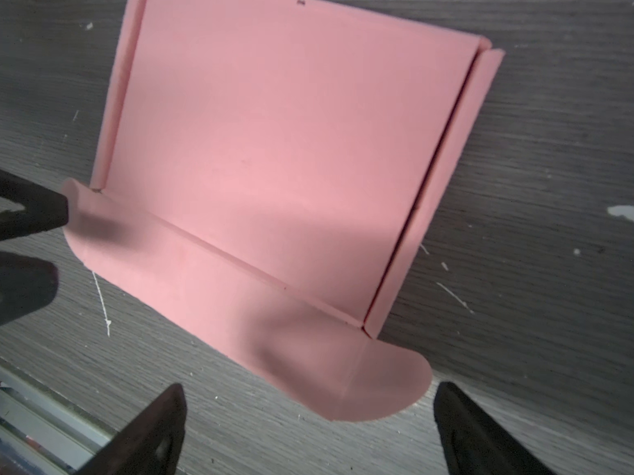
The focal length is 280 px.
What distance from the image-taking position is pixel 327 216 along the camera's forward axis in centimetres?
10.5

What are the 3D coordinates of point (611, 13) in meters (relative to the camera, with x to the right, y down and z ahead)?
(0.117, -0.084, 0.112)

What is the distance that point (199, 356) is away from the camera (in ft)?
0.570

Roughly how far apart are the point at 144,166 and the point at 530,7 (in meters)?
0.182

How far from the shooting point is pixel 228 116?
4.51 inches

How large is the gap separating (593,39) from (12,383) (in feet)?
1.421

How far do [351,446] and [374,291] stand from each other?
0.325 feet

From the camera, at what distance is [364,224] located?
101mm

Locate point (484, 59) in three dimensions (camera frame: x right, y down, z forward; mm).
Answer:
(54, -53, 90)

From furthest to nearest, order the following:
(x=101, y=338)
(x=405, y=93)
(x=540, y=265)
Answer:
(x=101, y=338), (x=540, y=265), (x=405, y=93)

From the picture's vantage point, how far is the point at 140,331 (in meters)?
0.187

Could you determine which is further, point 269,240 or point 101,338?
point 101,338

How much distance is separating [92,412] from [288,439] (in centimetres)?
16.0

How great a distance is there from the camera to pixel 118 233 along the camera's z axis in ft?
0.442

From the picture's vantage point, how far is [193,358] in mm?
175

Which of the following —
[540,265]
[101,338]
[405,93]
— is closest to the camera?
[405,93]

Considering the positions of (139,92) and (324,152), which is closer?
(324,152)

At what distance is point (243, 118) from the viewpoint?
11.3cm

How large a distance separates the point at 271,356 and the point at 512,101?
147 mm

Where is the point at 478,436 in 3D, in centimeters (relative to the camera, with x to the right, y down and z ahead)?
(4.1, 4.8, 7.0)

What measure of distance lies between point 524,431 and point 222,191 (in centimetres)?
16.9

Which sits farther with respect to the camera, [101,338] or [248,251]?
[101,338]

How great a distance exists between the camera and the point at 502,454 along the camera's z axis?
0.063m
